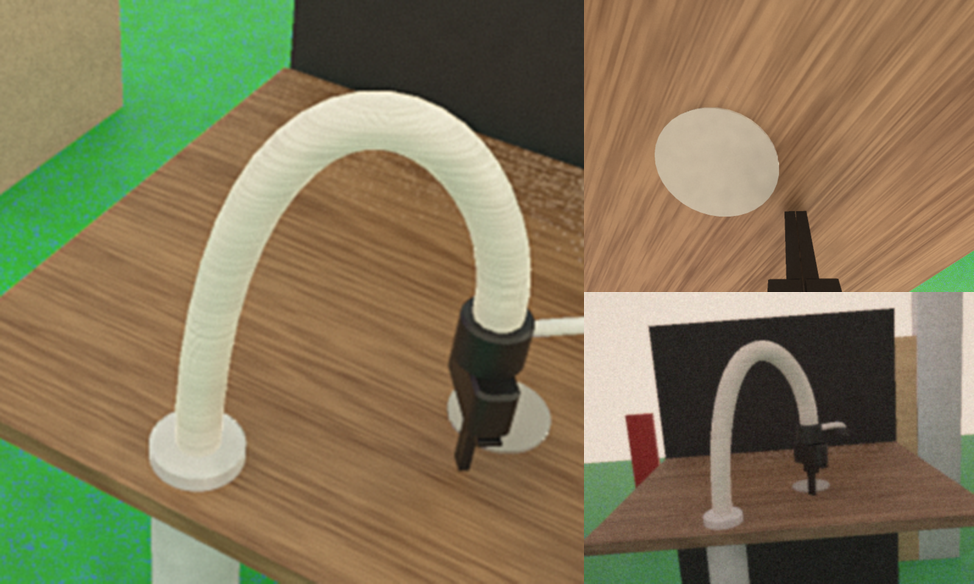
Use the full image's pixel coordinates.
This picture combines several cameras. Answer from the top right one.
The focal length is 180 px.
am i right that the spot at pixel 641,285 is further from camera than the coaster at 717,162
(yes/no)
yes
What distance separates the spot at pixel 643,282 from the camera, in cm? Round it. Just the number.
21
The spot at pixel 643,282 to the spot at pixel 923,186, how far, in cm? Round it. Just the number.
32
